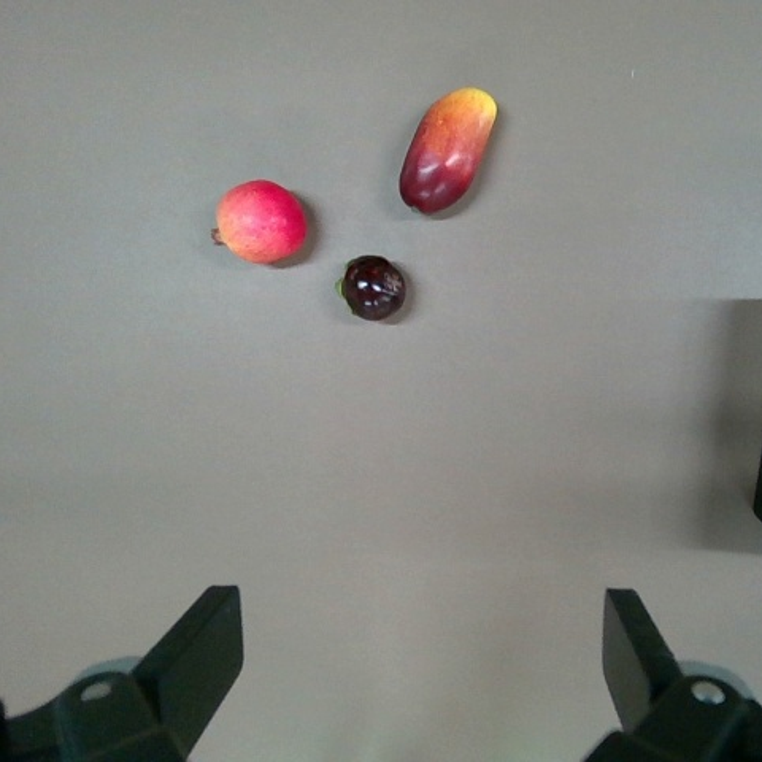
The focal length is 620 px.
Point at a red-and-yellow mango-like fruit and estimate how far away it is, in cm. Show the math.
Pixel: (453, 130)
Opposite edges: (420, 210), (474, 87)
Span in pixels = √((474 − 420)² + (210 − 87)²) = 134 px
Physical span ≈ 11.8 cm
Depth = focal length × physical span / span in pixels = 620 × 11.8 / 134 = 54.6 cm
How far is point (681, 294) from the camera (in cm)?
59.9
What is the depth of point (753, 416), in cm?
60.8
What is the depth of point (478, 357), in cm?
61.6
